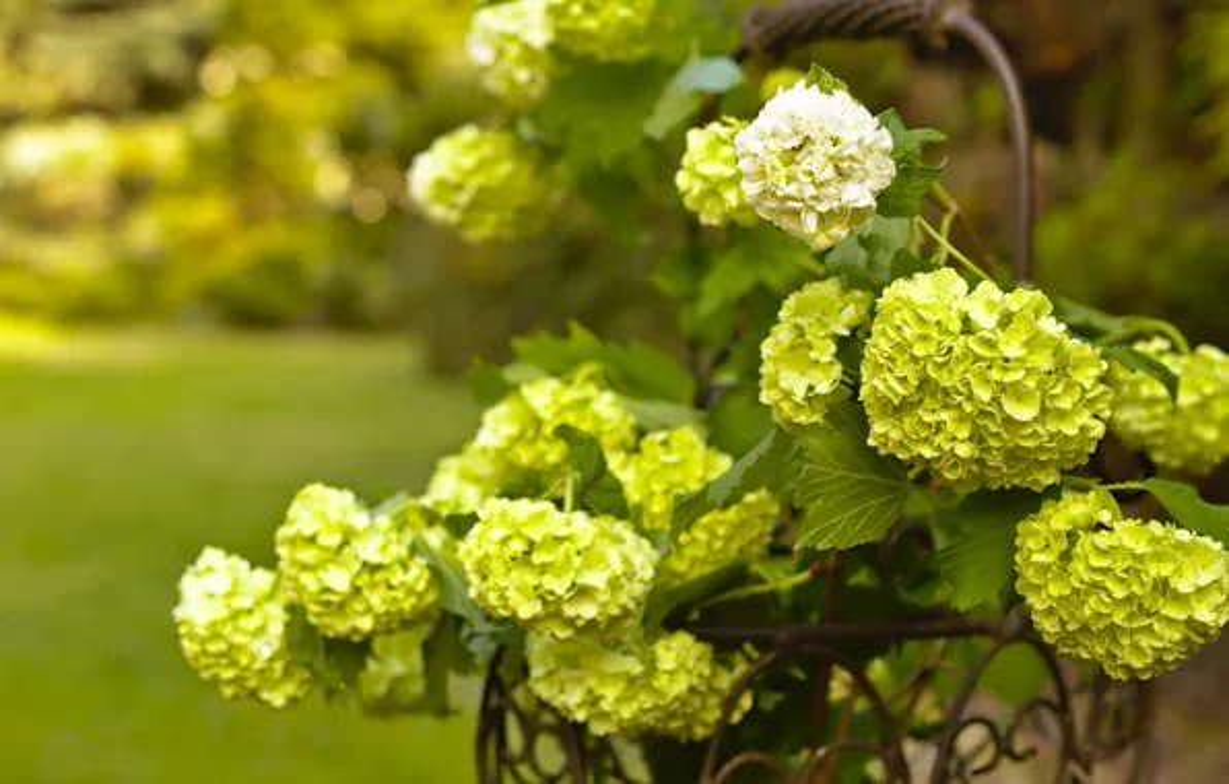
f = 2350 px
teleop here, will the green leaf near column 846, row 483 fit between the pads at 27mm open? Reply YES or NO.
NO.

What width must the gripper clear to close on the round flower ball near column 980, row 384?
76mm.

